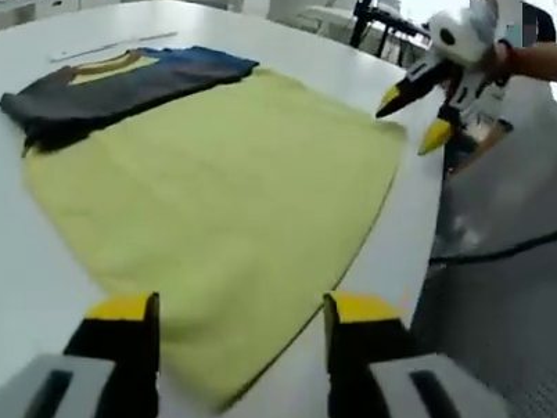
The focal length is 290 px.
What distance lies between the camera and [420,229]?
236 millimetres

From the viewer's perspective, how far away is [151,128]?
253 millimetres

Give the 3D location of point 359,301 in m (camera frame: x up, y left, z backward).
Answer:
(-0.037, -0.033, -0.109)

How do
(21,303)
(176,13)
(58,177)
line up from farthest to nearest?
1. (176,13)
2. (58,177)
3. (21,303)

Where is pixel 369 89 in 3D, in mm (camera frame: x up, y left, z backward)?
(213, -173, -487)

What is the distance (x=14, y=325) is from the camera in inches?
3.94

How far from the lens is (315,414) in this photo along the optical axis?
11.9 centimetres

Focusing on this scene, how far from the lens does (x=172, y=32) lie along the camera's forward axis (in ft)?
1.772

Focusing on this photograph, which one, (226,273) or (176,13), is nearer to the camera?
(226,273)

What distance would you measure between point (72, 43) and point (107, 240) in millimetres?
536

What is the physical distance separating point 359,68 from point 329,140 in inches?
15.55

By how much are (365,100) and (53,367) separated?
1.579ft

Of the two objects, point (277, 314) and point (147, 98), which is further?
point (147, 98)

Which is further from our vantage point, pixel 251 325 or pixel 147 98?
pixel 147 98

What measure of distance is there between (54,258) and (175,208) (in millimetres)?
90

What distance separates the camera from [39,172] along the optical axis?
0.175 metres

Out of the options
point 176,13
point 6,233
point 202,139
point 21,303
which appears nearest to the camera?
point 21,303

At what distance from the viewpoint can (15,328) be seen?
0.099 meters

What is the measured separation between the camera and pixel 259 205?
21.4cm

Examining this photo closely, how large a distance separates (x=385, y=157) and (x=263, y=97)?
0.547 ft

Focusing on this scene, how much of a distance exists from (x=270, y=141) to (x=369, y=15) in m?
0.870

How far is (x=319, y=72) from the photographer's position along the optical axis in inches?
19.14

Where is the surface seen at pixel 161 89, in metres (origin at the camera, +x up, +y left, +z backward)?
(0.140, 0.136, -0.302)
